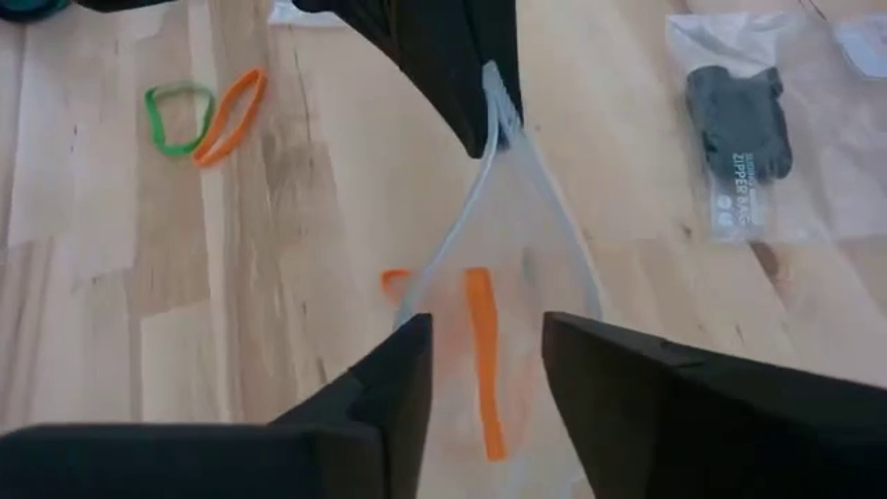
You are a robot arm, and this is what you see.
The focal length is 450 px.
From the fingertips, the distance to the bag at pixel (501, 417) comes to 14.2cm.
